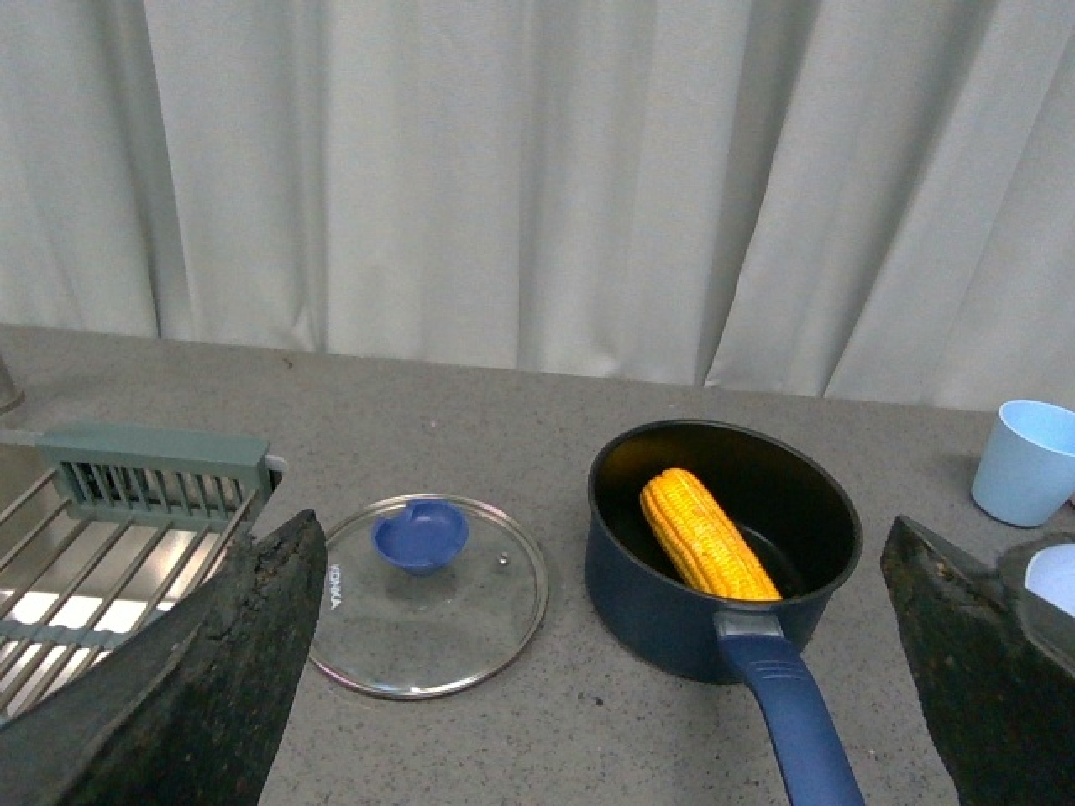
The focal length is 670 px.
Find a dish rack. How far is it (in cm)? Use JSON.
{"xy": [131, 512], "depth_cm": 59.1}
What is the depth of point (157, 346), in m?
0.717
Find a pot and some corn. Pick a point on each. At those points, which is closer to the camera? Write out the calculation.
Pot: at (790, 507), depth: about 47.6 cm
Corn: at (714, 561), depth: about 40.9 cm
Comparison: 40.9 < 47.6
Answer: corn
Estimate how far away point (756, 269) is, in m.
0.615
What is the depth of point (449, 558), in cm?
41.4
